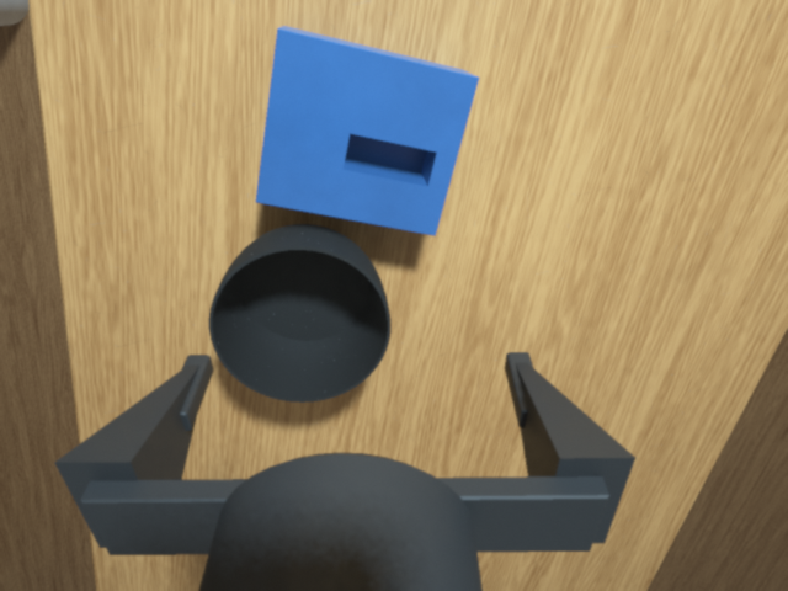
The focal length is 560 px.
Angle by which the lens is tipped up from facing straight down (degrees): 28 degrees
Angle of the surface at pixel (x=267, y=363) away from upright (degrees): 6 degrees
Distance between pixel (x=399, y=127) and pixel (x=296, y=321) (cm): 16.1 cm
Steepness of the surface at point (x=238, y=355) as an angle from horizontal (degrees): 87 degrees
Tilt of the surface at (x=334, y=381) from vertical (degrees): 2 degrees
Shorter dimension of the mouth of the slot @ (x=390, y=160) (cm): 2.0 cm
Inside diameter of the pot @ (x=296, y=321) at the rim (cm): 10.4 cm
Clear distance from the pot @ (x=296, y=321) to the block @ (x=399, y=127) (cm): 1.2 cm
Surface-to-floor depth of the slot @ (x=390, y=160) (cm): 2.8 cm
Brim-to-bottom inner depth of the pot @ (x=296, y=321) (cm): 5.9 cm
